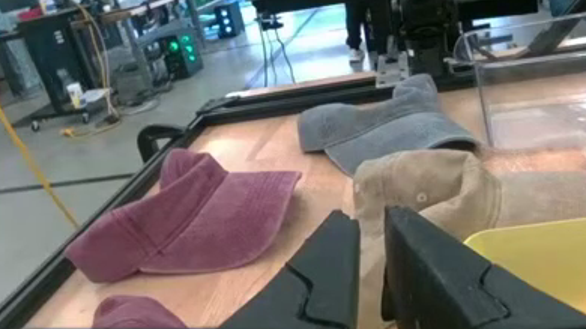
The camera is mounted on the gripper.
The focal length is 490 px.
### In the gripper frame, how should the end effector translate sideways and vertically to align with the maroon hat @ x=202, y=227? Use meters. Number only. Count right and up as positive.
(-0.118, -0.174)

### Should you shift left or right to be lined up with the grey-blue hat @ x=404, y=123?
right

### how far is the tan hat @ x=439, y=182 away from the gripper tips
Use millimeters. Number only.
289

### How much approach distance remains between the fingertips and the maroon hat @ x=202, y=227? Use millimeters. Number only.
287

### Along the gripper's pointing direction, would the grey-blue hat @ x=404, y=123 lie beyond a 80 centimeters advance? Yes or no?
No.

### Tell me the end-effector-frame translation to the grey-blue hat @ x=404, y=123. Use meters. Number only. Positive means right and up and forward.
(0.079, -0.114, 0.404)

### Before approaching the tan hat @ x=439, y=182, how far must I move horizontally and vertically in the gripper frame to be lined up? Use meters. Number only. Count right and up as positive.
(0.083, -0.112)

